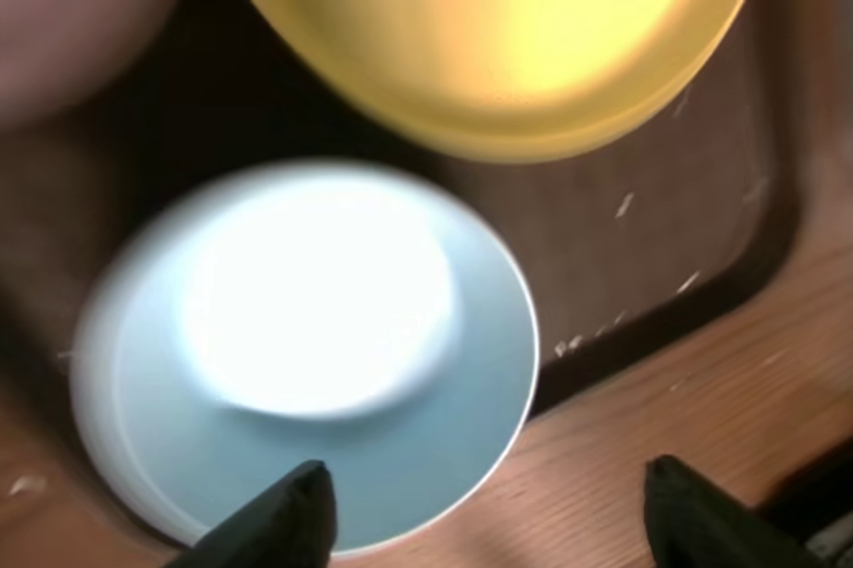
In order to align with the light blue bowl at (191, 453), should the arm translate left or right?
left
If the hand keeps moving straight where it points, how far until the fingertips are level with the light blue bowl? Answer in millimetres. Just the number.
53
Up or down in the image to point at the yellow plate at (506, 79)?
up
In gripper-forward terms, how far away is the yellow plate from the tips? Answer in millimetres. Just the number.
124
How much lateral travel brings the tool tip in line with the yellow plate? Answer in millimetres.
8 right
